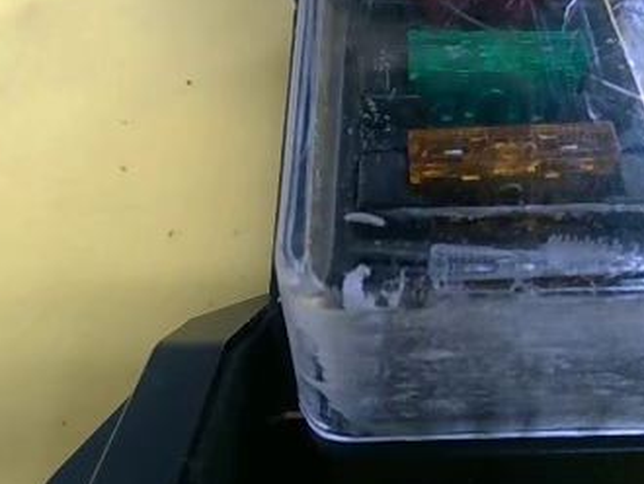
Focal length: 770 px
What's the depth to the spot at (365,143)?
6.5 cm.
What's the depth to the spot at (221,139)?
12.8 cm.
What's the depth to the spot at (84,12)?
16.0 cm.
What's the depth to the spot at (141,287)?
10.9 cm.
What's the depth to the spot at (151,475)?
6.1 cm.
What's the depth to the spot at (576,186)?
6.0 cm.
